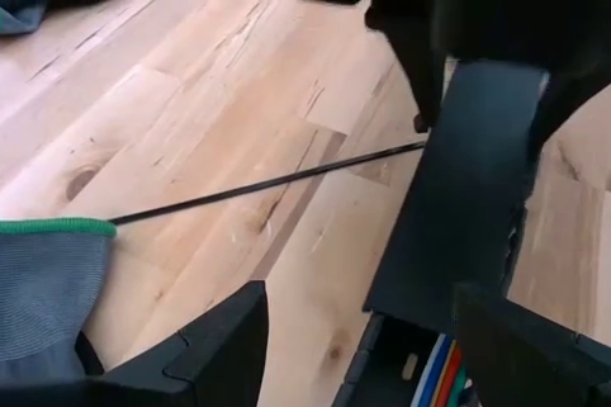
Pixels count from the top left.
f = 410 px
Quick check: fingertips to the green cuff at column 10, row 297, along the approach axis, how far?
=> About 7.4 cm along the axis.
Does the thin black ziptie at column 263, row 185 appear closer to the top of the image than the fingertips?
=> Yes.
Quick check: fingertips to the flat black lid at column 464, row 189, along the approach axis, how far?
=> About 9.4 cm along the axis.
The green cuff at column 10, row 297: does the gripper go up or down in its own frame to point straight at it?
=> It's down.
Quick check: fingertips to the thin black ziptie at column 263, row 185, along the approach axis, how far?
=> About 15.7 cm along the axis.
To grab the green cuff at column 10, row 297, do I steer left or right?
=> For the green cuff at column 10, row 297, it's left.
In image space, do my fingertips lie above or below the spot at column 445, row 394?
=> The fingertips appear above the spot at column 445, row 394 in the camera image.
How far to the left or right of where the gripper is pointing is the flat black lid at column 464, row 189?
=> Maybe 5.4 cm to the right.
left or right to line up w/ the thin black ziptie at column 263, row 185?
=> Hmm, left.
